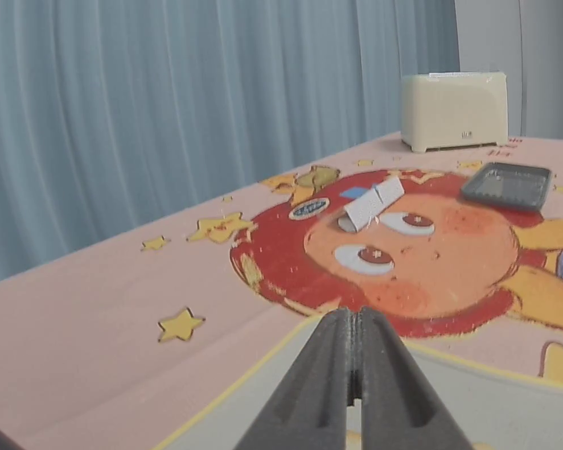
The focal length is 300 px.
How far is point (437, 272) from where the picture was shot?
223 millimetres

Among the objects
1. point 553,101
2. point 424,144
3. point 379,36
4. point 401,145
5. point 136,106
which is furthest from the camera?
point 553,101

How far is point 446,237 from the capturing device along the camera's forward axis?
0.863 ft

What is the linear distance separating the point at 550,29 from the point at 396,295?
2.815 meters

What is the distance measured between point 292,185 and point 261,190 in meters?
0.050

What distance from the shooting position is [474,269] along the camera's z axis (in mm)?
213

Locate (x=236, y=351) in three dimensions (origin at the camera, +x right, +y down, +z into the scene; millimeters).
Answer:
(-31, 83, 196)

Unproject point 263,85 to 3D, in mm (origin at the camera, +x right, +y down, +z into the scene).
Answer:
(-79, -504, 1010)

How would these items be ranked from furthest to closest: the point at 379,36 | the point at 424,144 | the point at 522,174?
the point at 379,36
the point at 424,144
the point at 522,174

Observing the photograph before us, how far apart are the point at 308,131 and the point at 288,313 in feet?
3.656

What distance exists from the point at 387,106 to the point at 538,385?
1.692 meters

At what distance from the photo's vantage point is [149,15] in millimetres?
698

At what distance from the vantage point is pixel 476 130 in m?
0.492

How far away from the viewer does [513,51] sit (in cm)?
170.6

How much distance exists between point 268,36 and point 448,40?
6.292ft

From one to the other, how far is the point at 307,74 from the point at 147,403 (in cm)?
121.9

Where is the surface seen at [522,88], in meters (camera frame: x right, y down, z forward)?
(2.022, -1.102, 1.790)

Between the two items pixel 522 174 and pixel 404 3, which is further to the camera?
pixel 404 3

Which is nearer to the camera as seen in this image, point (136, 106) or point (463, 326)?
point (463, 326)

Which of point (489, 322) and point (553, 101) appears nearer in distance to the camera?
point (489, 322)

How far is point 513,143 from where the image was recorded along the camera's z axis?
502mm

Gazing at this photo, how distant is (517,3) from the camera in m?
1.486

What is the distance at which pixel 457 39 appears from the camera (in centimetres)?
201.5
